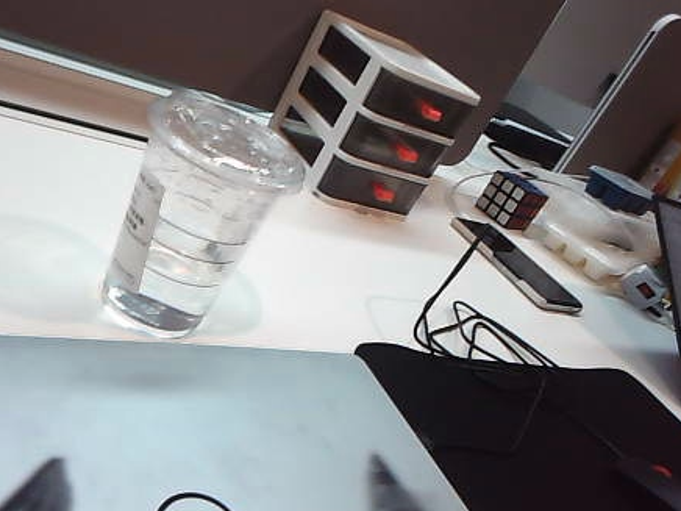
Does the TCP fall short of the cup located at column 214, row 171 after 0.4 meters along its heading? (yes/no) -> no
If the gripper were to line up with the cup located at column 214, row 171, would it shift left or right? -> left
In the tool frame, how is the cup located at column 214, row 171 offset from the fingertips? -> 0.029 meters left, 0.082 meters down, 0.256 meters forward
